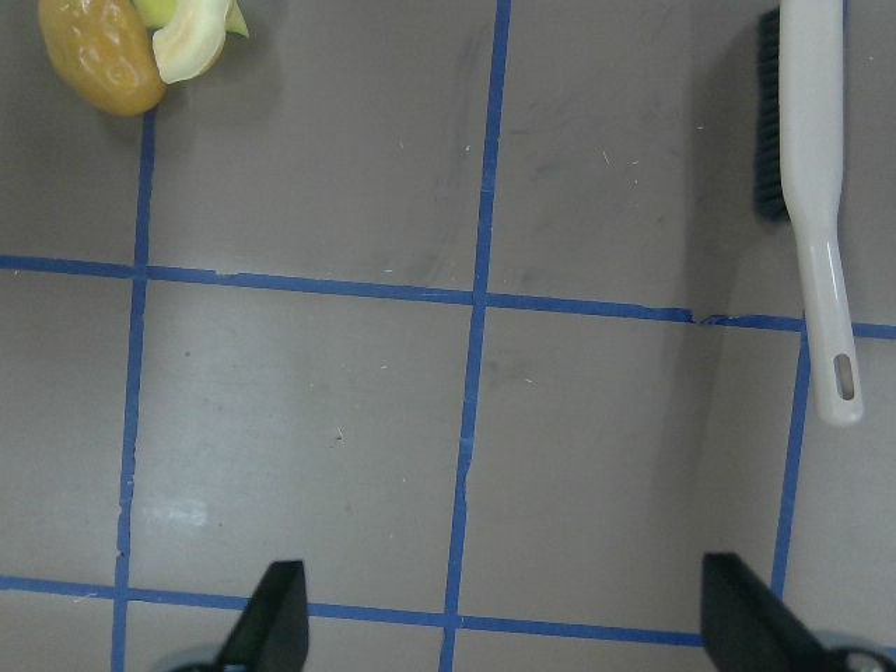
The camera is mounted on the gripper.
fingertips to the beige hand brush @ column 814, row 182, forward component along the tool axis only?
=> 26.0 cm
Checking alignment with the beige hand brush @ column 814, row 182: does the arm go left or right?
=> Right
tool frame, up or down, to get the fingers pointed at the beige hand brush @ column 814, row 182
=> Up
